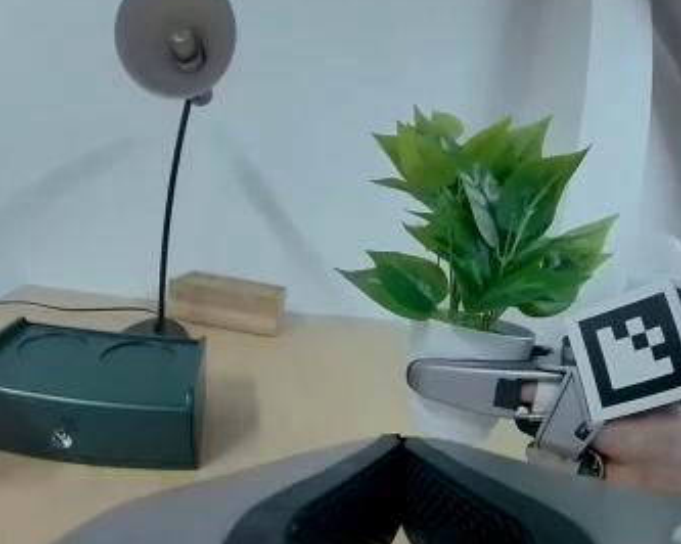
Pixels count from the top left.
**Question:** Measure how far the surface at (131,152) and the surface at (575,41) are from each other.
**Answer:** Just about 145.2 centimetres.

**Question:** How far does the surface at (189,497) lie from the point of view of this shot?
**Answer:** That's 6.6 centimetres.

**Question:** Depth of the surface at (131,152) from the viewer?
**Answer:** I'd estimate 66.8 centimetres.

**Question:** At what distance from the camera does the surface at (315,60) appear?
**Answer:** Looks like 76.3 centimetres.

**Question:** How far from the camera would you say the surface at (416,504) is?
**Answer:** Its depth is about 8.4 centimetres.

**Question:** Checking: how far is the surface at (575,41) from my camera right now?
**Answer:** 79.8 centimetres from the camera.

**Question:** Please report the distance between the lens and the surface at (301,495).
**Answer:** It's 6.6 centimetres away.

